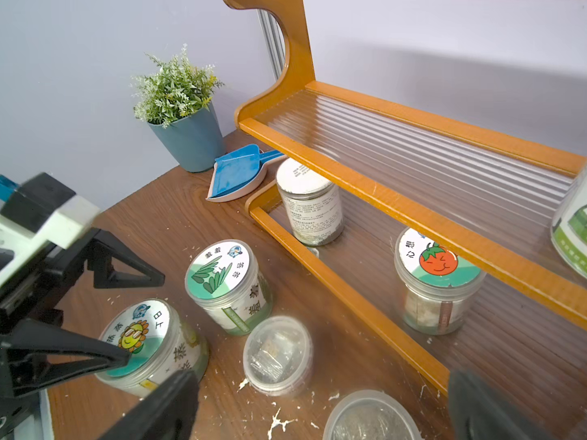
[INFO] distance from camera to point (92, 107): 586 mm.
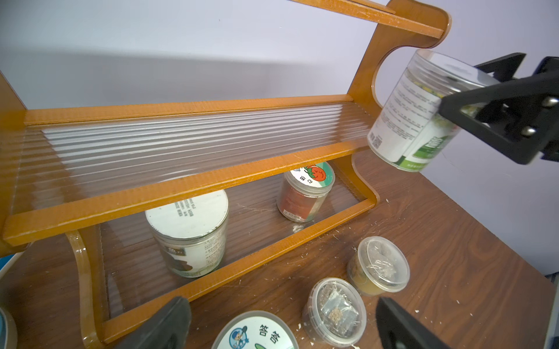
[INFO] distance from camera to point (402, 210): 465 mm.
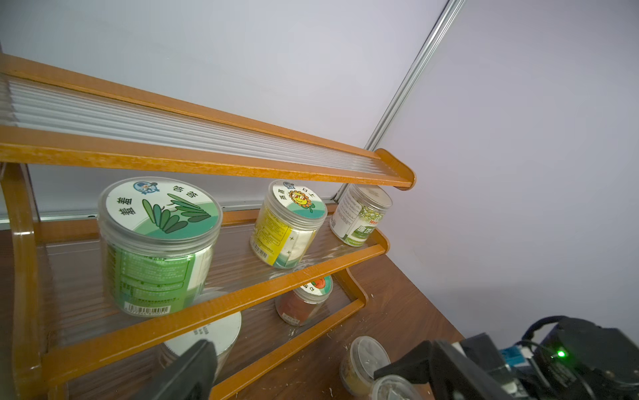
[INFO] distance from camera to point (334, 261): 360 mm.
